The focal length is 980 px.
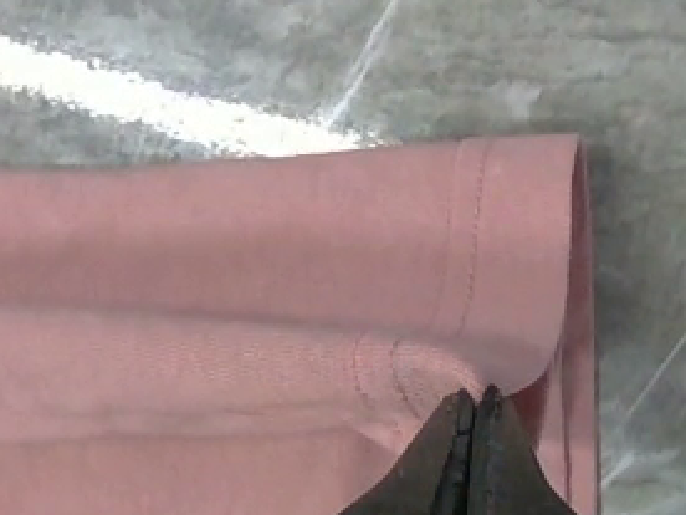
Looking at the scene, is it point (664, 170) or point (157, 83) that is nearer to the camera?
point (664, 170)

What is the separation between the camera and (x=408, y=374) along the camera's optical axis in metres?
0.198

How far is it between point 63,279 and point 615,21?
140mm

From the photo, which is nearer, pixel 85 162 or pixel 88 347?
pixel 88 347

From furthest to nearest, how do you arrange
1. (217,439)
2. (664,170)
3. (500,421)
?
1. (217,439)
2. (664,170)
3. (500,421)

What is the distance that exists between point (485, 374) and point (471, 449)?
8.0cm

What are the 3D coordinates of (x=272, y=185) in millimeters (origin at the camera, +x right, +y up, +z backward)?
(-15, 16, -228)

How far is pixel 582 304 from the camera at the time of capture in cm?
20.8

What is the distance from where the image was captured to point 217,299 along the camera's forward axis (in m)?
0.230

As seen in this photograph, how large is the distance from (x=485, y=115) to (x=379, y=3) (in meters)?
0.035

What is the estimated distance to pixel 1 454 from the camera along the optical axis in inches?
10.04

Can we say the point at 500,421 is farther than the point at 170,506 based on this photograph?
No

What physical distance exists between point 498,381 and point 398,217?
0.044 m

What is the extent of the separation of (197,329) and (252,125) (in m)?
0.050

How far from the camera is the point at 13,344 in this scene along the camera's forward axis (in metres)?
0.231

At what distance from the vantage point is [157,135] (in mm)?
242

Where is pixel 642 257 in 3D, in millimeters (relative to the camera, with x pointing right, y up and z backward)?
(66, 0, -209)

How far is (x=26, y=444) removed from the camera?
0.252 metres

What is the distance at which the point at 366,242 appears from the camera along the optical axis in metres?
0.218

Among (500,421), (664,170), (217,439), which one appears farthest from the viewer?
(217,439)

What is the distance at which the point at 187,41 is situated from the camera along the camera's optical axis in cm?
23.9

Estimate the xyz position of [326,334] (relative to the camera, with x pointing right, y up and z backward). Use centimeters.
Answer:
(-0.3, -1.6, -20.8)

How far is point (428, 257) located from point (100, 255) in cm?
7.8
